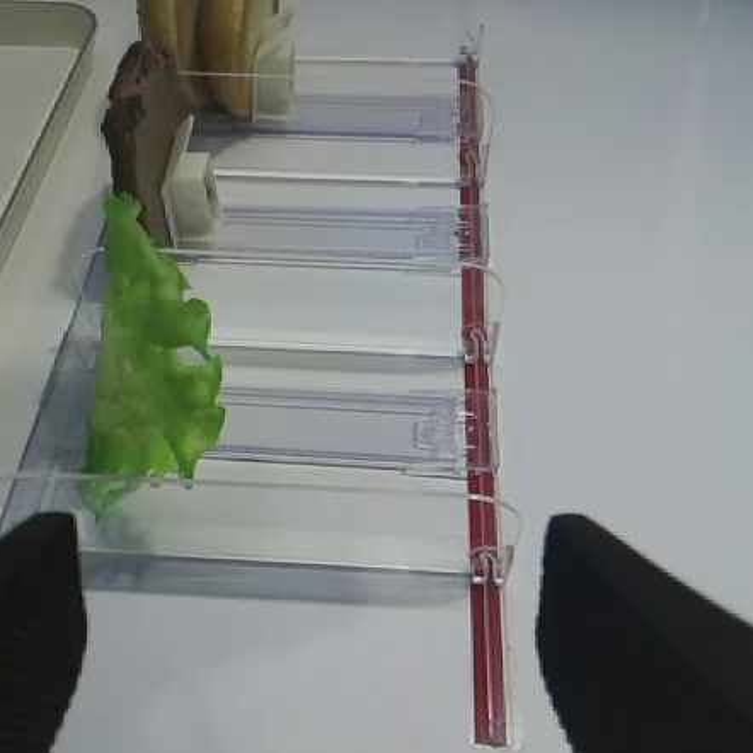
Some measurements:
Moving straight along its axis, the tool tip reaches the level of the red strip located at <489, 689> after 0.124 m.
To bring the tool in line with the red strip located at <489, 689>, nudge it right.
